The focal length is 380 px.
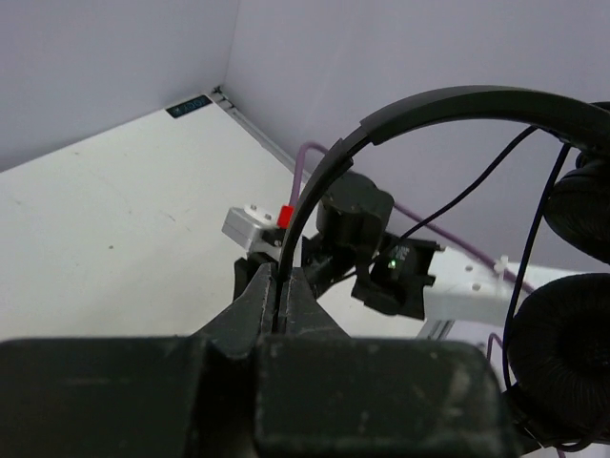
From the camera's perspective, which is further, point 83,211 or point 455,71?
point 83,211

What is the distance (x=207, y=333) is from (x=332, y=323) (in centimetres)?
2.9

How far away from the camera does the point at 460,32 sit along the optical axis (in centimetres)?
54.9

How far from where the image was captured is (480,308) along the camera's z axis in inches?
13.96

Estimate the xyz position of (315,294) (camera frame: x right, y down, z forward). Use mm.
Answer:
(18, 63, 382)

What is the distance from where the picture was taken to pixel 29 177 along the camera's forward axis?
2.035 ft

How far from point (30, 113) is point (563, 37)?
2.547 feet

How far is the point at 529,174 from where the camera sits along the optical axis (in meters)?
0.60

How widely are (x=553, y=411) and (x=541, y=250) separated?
59.9cm

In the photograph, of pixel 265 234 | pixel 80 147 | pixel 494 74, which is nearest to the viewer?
pixel 265 234

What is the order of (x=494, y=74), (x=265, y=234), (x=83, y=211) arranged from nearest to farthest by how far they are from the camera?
(x=265, y=234) < (x=494, y=74) < (x=83, y=211)

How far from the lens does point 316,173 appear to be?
0.12m

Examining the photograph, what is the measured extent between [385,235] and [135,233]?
16.97 inches

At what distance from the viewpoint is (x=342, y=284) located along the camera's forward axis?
2.333ft

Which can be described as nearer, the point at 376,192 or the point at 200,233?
the point at 376,192

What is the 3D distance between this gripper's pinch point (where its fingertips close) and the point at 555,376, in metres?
0.12

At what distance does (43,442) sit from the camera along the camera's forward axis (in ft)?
0.10

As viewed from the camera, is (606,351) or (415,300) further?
(415,300)

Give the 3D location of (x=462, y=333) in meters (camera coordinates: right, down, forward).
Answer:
(0.328, 0.200, 0.740)

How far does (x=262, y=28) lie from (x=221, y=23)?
0.08 metres

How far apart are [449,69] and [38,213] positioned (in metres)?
0.69

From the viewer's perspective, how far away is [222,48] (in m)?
0.81

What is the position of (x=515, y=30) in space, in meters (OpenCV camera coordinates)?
(0.299, -0.278, 0.508)

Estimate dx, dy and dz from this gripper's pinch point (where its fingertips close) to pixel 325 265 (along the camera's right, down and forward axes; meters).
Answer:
(0.034, 0.017, 0.238)

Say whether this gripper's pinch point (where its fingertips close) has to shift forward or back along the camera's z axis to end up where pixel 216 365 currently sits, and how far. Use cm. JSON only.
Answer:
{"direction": "back", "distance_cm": 10.7}

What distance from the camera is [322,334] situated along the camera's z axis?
8.1 centimetres

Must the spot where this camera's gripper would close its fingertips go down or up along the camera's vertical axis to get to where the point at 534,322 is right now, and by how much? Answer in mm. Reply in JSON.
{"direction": "down", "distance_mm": 23}
